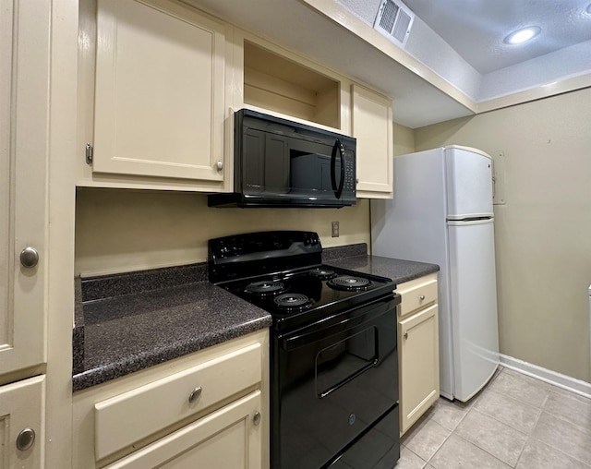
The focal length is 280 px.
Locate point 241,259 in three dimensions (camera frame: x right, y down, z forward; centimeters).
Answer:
(-29, 14, 148)

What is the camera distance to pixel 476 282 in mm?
1908

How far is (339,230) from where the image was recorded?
211 cm

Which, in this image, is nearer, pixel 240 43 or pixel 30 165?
pixel 30 165

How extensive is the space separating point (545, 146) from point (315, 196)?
1.87m

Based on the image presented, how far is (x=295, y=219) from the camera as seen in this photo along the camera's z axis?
6.00 ft

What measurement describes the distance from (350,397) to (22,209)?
4.05ft

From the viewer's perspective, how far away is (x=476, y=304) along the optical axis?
1910mm

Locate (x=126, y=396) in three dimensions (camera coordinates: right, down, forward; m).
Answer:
(-0.42, 0.40, 0.69)

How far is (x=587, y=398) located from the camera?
1876 millimetres

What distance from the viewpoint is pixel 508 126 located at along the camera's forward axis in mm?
2188

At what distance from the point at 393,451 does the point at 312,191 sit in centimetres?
138

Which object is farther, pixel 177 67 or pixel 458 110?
pixel 458 110

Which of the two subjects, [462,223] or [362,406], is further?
[462,223]

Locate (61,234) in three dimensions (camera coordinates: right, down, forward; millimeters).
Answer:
(-500, 1, 593)

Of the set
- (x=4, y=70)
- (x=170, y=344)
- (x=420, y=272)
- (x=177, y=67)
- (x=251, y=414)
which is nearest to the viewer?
(x=4, y=70)

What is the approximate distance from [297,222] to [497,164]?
1746 millimetres

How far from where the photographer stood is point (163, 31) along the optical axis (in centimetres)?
104

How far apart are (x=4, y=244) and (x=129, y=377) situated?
1.33ft

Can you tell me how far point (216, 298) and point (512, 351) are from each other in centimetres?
244

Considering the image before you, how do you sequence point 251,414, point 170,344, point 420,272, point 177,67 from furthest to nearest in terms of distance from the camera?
point 420,272 > point 177,67 > point 251,414 > point 170,344

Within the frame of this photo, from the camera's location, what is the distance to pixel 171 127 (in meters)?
1.06

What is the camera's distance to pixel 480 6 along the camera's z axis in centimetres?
151
